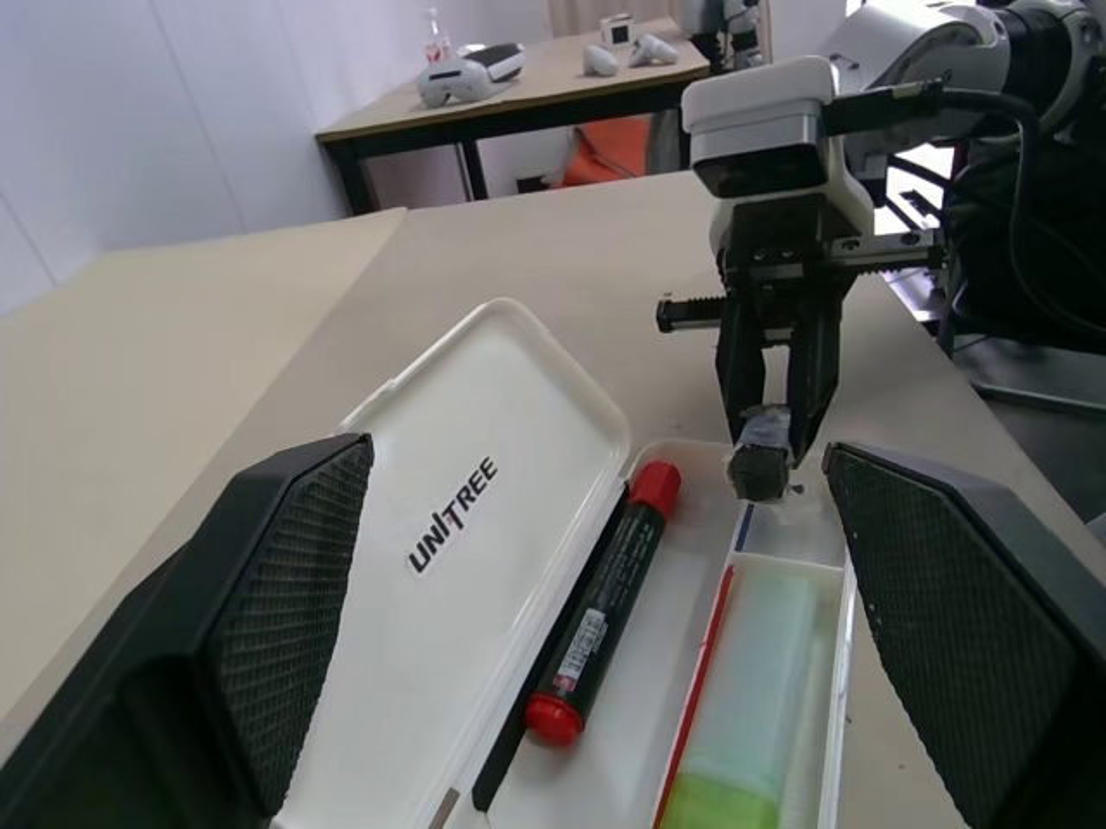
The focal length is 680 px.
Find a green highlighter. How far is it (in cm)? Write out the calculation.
Location: (728, 786)
Edges: (702, 693), (797, 720)
Size in the image = √((797 − 702)² + (720 − 693)²) = 99 px
Actual size ≈ 2.8 cm
Distance from the camera = focal length × actual size / size in the image = 680 × 2.8 / 99 = 19.2 cm
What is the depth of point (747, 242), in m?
0.267
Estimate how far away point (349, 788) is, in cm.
17.6
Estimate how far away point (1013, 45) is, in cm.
29.5
